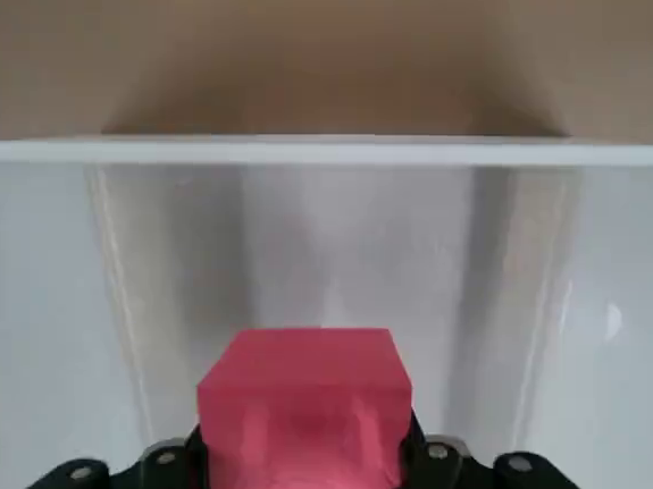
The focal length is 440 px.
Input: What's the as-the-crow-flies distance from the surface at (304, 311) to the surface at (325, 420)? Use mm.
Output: They're about 106 mm apart.
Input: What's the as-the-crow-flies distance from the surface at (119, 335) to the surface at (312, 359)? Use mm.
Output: They're about 140 mm apart.
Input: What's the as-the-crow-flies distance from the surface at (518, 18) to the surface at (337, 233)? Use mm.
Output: They're about 114 mm apart.
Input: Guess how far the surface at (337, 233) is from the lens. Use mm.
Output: Around 204 mm.
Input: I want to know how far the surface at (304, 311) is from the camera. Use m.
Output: Its depth is about 0.218 m.
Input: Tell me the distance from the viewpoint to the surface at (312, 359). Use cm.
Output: Close to 13.3 cm.
